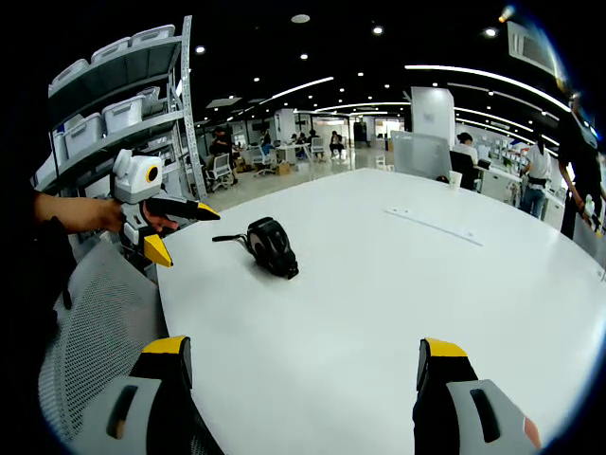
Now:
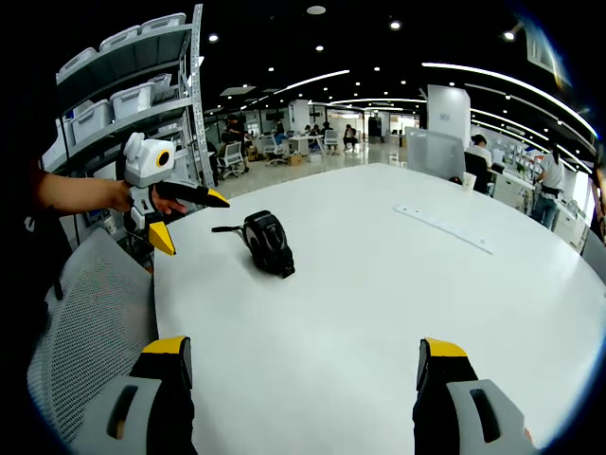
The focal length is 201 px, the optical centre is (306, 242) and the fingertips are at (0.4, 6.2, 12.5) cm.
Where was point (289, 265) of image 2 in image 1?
[293, 266]
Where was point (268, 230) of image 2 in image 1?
[273, 235]
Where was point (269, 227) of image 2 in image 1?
[273, 232]
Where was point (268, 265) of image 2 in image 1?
[273, 268]
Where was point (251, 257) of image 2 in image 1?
[255, 262]
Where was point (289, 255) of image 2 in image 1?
[292, 258]
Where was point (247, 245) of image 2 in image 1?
[250, 252]
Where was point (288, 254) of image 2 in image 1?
[291, 257]
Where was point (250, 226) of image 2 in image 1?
[254, 232]
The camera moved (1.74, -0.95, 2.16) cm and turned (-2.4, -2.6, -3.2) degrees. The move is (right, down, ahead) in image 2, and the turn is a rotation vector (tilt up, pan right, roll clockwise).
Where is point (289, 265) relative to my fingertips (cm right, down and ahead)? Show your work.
Match in image 1: (293, 266)
Lens distortion: small
With the camera's turn undone = (293, 266) rotated by (2.4, 2.6, 3.2) degrees = (301, 257)
Shift in x = 301 − 289 = 12 px
Pixels from centre = 301 − 306 = -5 px
Depth = (focal length × move right − pixels from centre × move ahead) / shift = (201 × 1.74 − (-5) × 2.16) / 12 = (349.74 − (-10.8)) / 12 = 360.54 / 12 = 30.0 cm
Right of the camera = (x − centre x) × depth / focal length = (289 − 306) × 30.0 / 201 = -2.5 cm
Down from the camera = (y − centre y) × depth / focal length = (265 − 242) × 30.0 / 201 = 3.4 cm
Offset = (right, down, depth) − fingertips = (-2.5, 3.4, 30.0) − (0.4, 6.2, 12.5) = (-2.9, -2.8, 17.5) cm
Between the fingers? no
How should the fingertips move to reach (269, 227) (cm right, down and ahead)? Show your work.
Match in image 1: (273, 232)
Lens distortion: small
With the camera's turn undone = (273, 232) rotated by (2.4, 2.6, 3.2) degrees = (283, 222)
Shift in x = 283 − 269 = 14 px
Pixels from centre = 283 − 306 = -23 px
Depth = (focal length × move right − pixels from centre × move ahead) / shift = (201 × 1.74 − (-23) × 2.16) / 14 = (349.74 − (-49.68)) / 14 = 399.42 / 14 = 28.5 cm
Right of the camera = (x − centre x) × depth / focal length = (269 − 306) × 28.5 / 201 = -5.2 cm
Down from the camera = (y − centre y) × depth / focal length = (227 − 242) × 28.5 / 201 = -2.1 cm
Offset = (right, down, depth) − fingertips = (-5.2, -2.1, 28.5) − (0.4, 6.2, 12.5) = (-5.6, -8.3, 16.0) cm
Between the fingers? no
